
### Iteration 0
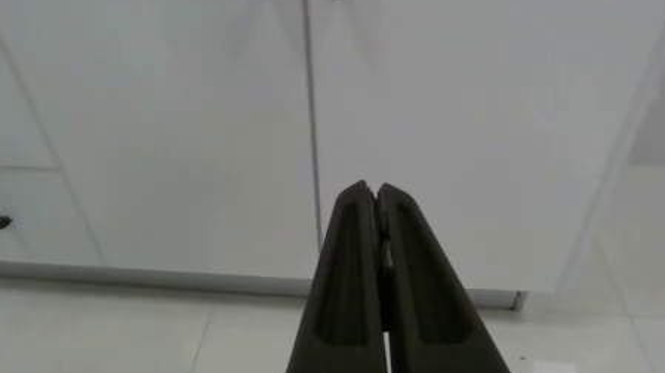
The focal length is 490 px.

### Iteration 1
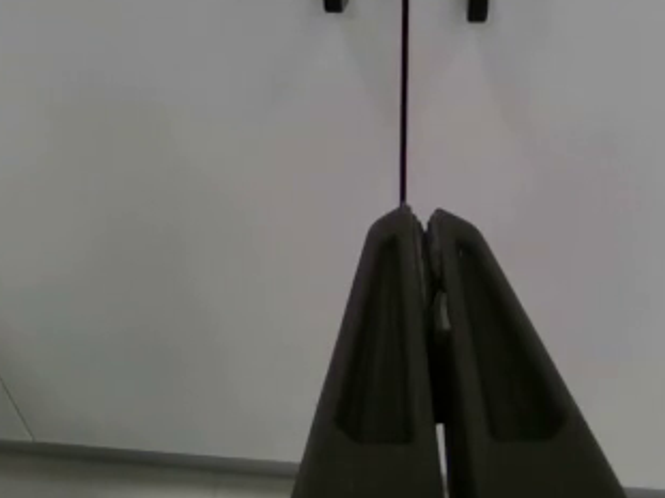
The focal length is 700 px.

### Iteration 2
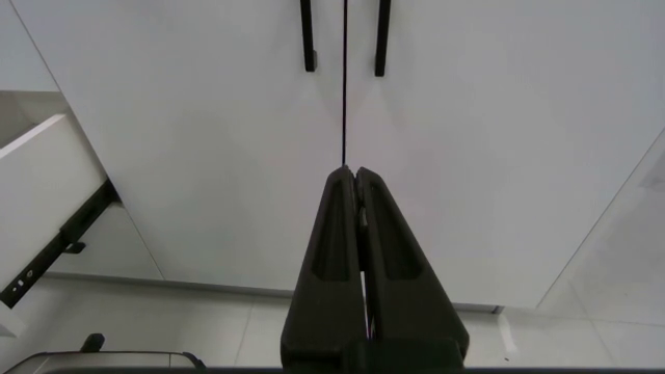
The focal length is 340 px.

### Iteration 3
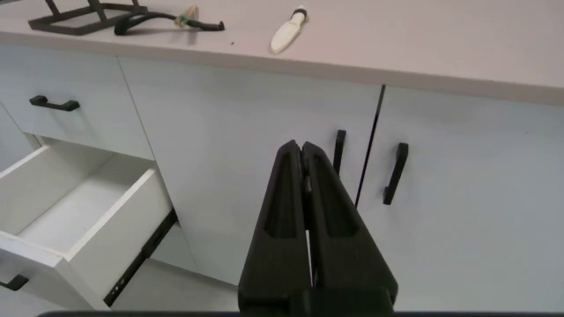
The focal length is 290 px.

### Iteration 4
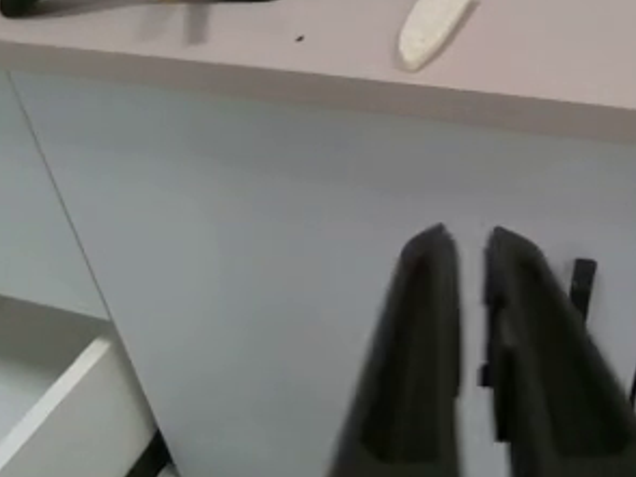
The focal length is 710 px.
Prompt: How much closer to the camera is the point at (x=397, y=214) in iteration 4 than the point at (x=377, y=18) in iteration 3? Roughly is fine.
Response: 11 centimetres

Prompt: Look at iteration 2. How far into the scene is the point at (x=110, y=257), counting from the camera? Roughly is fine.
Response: 70 centimetres

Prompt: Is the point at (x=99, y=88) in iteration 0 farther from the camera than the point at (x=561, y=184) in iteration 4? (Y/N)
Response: Y

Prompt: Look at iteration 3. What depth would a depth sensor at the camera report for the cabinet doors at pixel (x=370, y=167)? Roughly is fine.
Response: 42 centimetres

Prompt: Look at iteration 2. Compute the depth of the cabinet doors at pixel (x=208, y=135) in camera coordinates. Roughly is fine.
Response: 48 centimetres

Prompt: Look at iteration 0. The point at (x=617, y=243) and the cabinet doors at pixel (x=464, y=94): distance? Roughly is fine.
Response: 62 centimetres

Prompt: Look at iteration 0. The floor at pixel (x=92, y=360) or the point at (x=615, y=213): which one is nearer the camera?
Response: the floor at pixel (x=92, y=360)

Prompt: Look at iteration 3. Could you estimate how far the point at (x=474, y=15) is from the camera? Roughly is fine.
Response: 51 centimetres

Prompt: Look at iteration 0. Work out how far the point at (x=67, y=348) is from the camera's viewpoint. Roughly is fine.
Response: 85 centimetres

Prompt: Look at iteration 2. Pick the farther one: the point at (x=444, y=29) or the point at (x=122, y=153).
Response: the point at (x=122, y=153)

